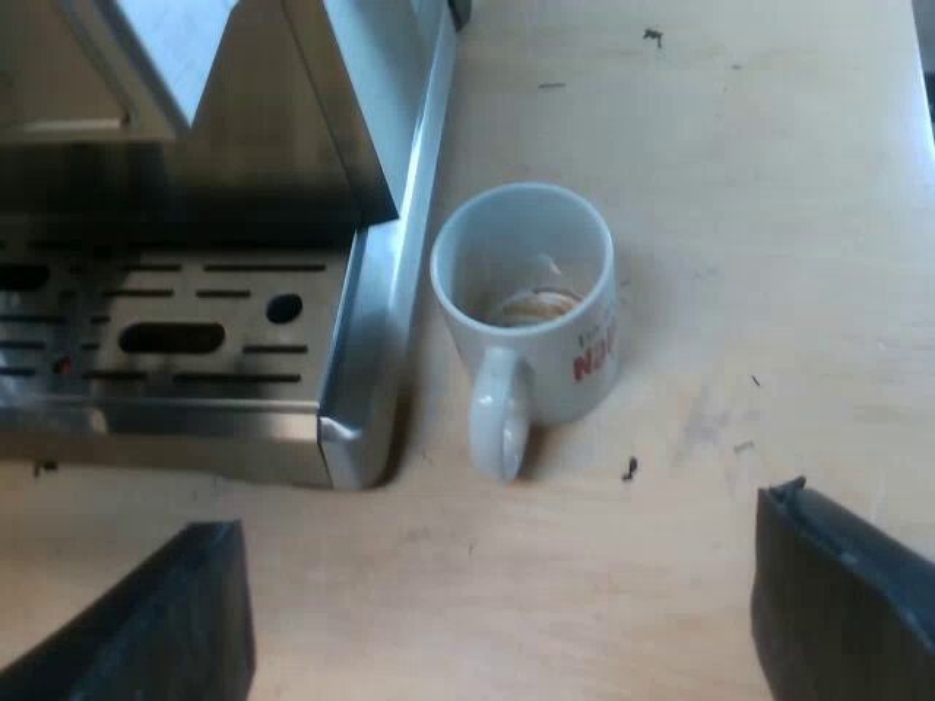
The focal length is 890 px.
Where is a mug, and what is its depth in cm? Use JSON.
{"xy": [523, 276], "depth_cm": 46.0}
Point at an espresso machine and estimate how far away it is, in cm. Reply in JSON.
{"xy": [219, 161], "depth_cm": 44.4}
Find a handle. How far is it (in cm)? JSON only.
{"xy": [501, 386], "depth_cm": 38.2}
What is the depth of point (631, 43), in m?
0.583
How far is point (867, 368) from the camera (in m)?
0.450
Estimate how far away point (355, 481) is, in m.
0.439
